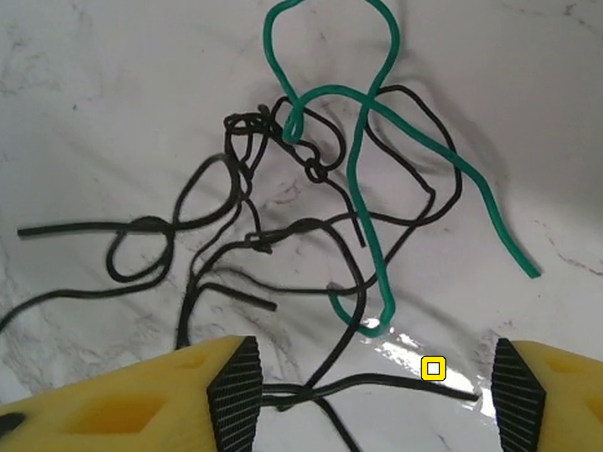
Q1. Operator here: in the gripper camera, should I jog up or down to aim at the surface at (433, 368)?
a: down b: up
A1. a

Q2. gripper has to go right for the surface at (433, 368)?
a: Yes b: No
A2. a

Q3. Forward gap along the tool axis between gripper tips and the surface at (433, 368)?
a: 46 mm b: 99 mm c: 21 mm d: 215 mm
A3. a

